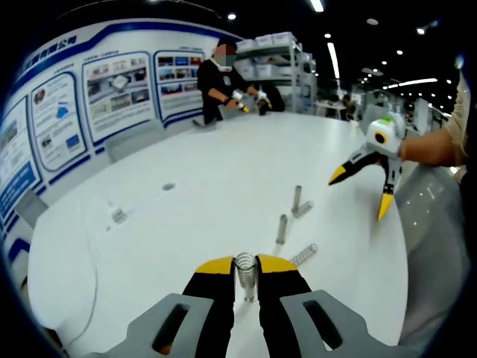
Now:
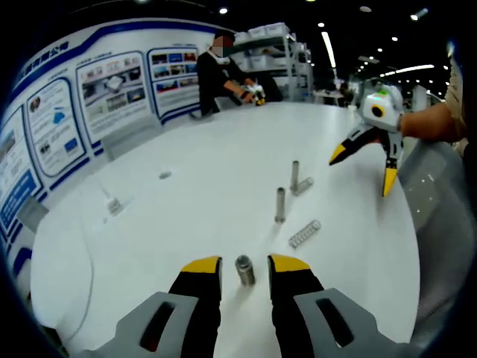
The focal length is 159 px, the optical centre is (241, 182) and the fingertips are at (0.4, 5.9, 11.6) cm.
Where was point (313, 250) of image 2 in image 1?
[310, 271]
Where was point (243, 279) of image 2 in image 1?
[246, 294]
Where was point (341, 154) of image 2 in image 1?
[341, 175]
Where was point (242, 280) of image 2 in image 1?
[246, 295]
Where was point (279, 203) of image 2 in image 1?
[282, 228]
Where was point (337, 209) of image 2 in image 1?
[334, 232]
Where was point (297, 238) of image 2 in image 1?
[295, 260]
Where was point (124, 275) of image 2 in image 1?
[129, 285]
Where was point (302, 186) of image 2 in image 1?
[302, 208]
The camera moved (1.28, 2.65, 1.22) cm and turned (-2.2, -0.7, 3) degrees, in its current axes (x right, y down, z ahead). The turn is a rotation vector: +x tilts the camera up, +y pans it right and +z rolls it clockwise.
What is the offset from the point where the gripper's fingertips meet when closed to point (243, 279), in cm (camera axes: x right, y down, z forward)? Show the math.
Match in image 1: (246, 294)
Lens distortion: too large to triangulate
Depth by eye ≈ 14.2 cm
Right of the camera ≈ 0.2 cm
Down from the camera ≈ 10.0 cm
Offset = (right, down, depth) − fingertips = (0.2, 10.0, 14.2) − (0.4, 5.9, 11.6) = (-0.2, 4.1, 2.6) cm
If I closed now, would that point be between the fingertips? no
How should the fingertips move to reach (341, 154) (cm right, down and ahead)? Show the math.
Match in image 1: (341, 175)
Lens distortion: too large to triangulate
Depth by eye ≈ 25.7 cm
Right of the camera ≈ 19.3 cm
Down from the camera ≈ -5.5 cm
Offset = (right, down, depth) − fingertips = (19.3, -5.5, 25.7) − (0.4, 5.9, 11.6) = (18.9, -11.4, 14.1) cm
If I closed now, would that point be between the fingertips? no
